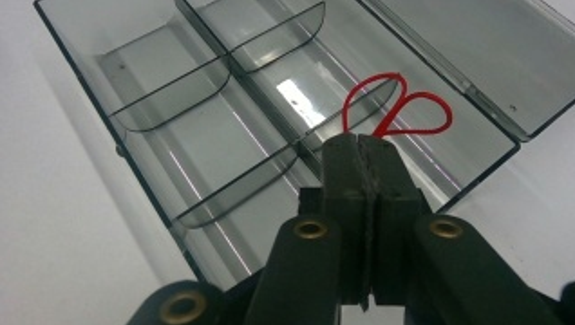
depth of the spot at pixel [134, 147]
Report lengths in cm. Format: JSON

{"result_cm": 20.2}

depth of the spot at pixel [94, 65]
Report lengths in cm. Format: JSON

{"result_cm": 22.6}

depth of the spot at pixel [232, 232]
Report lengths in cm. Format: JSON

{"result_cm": 18.1}

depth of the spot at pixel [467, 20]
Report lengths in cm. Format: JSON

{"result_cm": 22.4}

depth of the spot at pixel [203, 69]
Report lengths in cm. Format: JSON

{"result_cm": 19.6}

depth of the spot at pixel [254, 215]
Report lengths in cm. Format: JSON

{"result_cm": 18.3}

